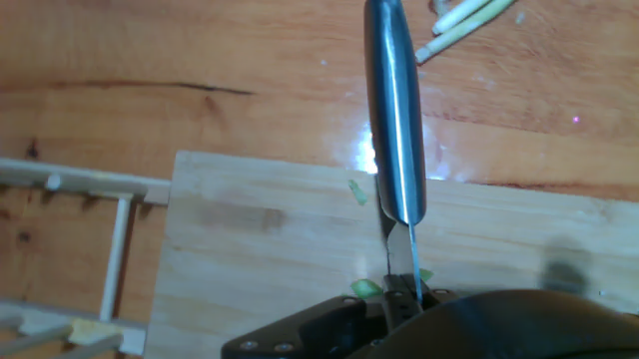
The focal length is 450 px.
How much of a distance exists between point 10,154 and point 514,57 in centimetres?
41.7

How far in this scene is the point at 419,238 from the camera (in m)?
0.317

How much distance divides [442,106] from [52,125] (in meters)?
0.323

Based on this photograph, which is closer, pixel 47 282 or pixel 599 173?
pixel 599 173

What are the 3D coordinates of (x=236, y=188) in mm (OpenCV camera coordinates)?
(-67, 6, 338)

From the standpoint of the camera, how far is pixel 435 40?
13.26 inches

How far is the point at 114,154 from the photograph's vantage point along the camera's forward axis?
14.77 inches

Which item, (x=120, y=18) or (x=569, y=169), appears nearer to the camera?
(x=569, y=169)

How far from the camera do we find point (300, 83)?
357 millimetres

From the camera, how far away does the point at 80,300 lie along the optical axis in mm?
368

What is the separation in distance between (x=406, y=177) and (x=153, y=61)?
28.2 centimetres

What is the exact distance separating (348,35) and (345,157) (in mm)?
96

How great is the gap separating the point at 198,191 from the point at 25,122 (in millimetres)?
178

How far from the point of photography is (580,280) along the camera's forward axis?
0.300 meters

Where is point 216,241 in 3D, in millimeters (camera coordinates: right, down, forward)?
(-82, 45, 337)

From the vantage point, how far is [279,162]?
1.101 feet

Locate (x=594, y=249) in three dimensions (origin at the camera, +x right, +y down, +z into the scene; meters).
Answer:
(0.178, 0.045, 0.300)

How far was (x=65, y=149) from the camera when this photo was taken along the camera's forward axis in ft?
1.251

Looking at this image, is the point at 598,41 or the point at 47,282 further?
the point at 47,282

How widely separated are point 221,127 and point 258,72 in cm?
5.3

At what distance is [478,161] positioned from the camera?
33.2cm
